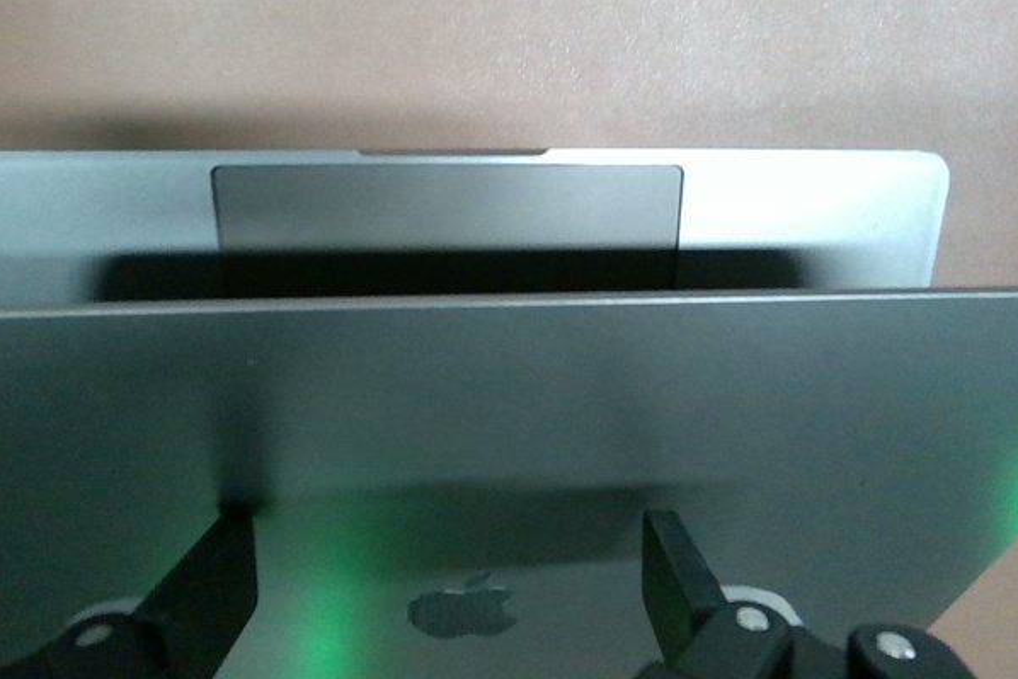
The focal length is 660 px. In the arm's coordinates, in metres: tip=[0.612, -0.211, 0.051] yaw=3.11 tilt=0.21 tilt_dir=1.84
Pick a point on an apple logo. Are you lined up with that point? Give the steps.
Apple logo: pixel (465, 610)
Spot straight below the gripper: (452, 527)
Error right in the picture ≈ 0.003 m
Error up in the picture ≈ -0.024 m
Picture right, in the arm's axes = (cos(yaw), sin(yaw)) = (cos(3.11), sin(3.11)) = (-1.000, 0.032)
Picture up, in the arm's axes = (-sin(yaw), cos(yaw)) = (-0.032, -1.000)
Move = error right × picture right + error up × picture up = 0.003 × (-1.000, 0.032) + (-0.024) × (-0.032, -1.000) = (-0.002, 0.024) m
Goal = tip + move = (0.612, -0.211) + (-0.002, 0.024) = (0.610, -0.187) m
Distance to move = √((-0.002)² + 0.024²) = 0.024 m
Lined up (within 0.02 m)? 0.024 ≥ 0.02, so no
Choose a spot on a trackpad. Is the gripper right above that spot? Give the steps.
Trackpad: pixel (448, 203)
Spot straight below the gripper: (452, 527)
Error right in the picture ≈ 0.002 m
Error up in the picture ≈ 0.072 m
Picture right, in the arm's axes = (cos(yaw), sin(yaw)) = (cos(3.11), sin(3.11)) = (-1.000, 0.032)
Picture up, in the arm's axes = (-sin(yaw), cos(yaw)) = (-0.032, -1.000)
Move = error right × picture right + error up × picture up = 0.002 × (-1.000, 0.032) + 0.072 × (-0.032, -1.000) = (-0.004, -0.072) m
Goal = tip + move = (0.612, -0.211) + (-0.004, -0.072) = (0.608, -0.283) m
Distance to move = √((-0.004)² + (-0.072)²) = 0.072 m
Lined up (within 0.02 m)? 0.072 ≥ 0.02, so no
